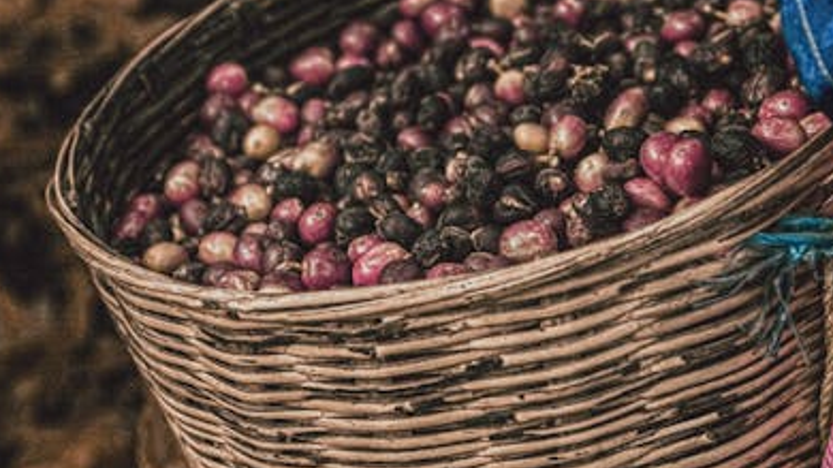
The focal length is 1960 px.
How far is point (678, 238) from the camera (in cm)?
68.1
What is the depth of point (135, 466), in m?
1.152
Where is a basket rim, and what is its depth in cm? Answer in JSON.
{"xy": [443, 287], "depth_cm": 67.0}
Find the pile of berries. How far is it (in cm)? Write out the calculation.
Position in the image: (479, 131)
Edge pixels: (114, 227), (787, 54)
Size in pixels = √((787 − 114)² + (227 − 54)²) = 695 px
Actual size ≈ 31.3 cm
Depth = focal length × actual size ÷ size in pixels = 1960 × 31.3 ÷ 695 = 88.3 cm
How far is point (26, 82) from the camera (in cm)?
110.6
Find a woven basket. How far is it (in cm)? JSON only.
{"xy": [492, 398], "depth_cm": 69.7}
